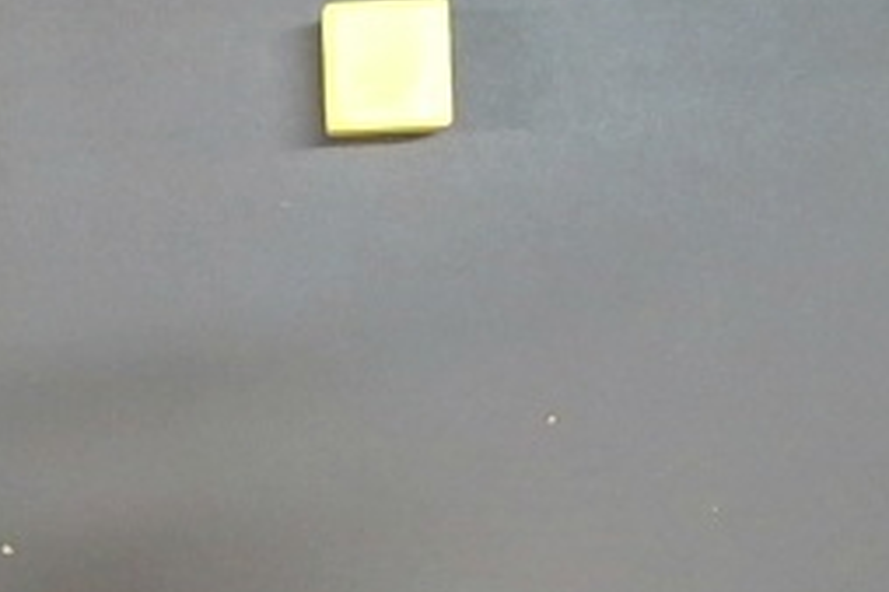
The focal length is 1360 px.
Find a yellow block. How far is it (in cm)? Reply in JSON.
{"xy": [386, 47], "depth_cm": 53.4}
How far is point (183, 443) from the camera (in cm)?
59.5
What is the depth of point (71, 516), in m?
0.601
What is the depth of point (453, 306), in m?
0.583
